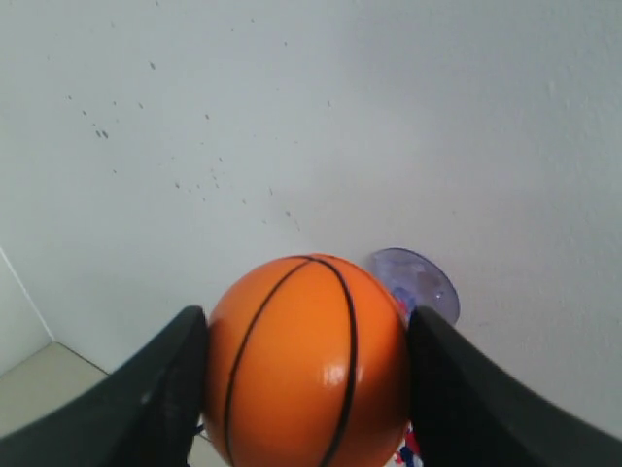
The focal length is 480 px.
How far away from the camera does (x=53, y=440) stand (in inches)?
2.67

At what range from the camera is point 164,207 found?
31.0 centimetres

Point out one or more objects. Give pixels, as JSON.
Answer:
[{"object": "clear round suction cup", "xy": [423, 282]}]

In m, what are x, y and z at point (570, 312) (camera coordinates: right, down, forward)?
(0.085, 0.032, 0.158)

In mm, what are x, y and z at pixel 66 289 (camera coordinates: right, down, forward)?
(-287, 89, 571)

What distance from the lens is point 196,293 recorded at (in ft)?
1.121

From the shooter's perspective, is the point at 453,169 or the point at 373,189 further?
the point at 373,189

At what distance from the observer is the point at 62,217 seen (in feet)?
1.479

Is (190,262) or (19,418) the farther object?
(19,418)

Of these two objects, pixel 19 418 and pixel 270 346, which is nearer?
pixel 270 346

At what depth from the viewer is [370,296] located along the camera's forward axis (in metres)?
0.111

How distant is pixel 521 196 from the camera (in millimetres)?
149

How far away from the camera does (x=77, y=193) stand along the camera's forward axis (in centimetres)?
39.7

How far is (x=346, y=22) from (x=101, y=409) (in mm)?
134

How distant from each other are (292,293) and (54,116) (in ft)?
1.040

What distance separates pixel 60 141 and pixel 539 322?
345mm

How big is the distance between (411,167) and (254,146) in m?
0.082

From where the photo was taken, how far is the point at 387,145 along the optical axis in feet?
0.567
